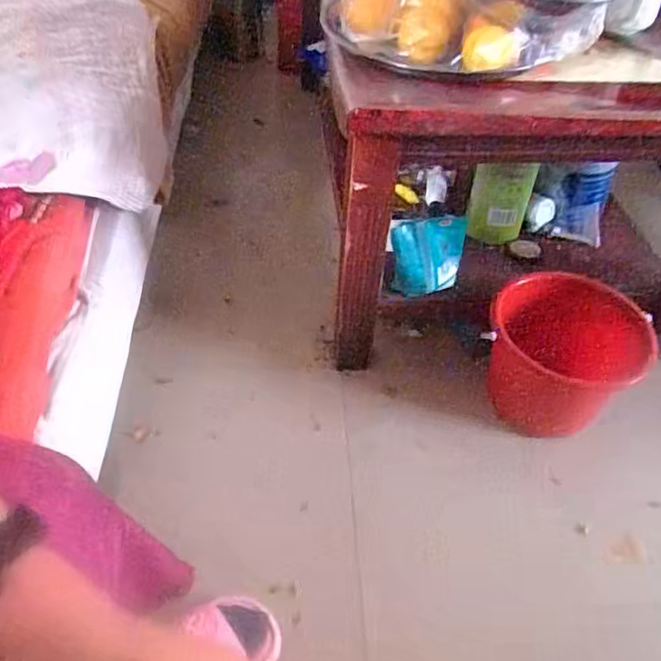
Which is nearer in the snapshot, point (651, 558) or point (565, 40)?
point (565, 40)

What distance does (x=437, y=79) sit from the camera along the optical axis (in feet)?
2.172

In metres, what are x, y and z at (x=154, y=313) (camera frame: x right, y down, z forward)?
(-0.327, -0.031, 1.084)

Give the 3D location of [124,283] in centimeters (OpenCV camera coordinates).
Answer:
(-27.5, -6.3, 77.4)

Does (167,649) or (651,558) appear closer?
(167,649)

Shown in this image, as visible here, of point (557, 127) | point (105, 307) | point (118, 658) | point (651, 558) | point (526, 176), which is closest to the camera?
point (118, 658)

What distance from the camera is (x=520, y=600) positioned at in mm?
759

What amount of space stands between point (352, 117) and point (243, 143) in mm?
625

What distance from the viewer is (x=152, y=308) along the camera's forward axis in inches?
42.84

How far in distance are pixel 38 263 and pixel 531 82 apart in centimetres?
60.6

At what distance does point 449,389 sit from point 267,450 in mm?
329

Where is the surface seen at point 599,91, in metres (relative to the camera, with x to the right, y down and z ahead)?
(0.321, -0.286, 0.706)

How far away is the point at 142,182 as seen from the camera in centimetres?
83.4

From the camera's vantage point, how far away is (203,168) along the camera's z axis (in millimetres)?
1225

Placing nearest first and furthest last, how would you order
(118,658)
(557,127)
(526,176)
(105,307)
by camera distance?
1. (118,658)
2. (557,127)
3. (105,307)
4. (526,176)

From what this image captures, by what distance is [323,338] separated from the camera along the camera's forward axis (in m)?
1.043

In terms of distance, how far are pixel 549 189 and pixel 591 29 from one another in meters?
0.381

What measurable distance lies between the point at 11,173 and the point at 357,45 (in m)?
0.459

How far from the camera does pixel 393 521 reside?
2.736ft

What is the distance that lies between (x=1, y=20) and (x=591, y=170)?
102.2 cm

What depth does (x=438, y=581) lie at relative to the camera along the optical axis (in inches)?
30.80

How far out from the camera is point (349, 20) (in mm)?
720
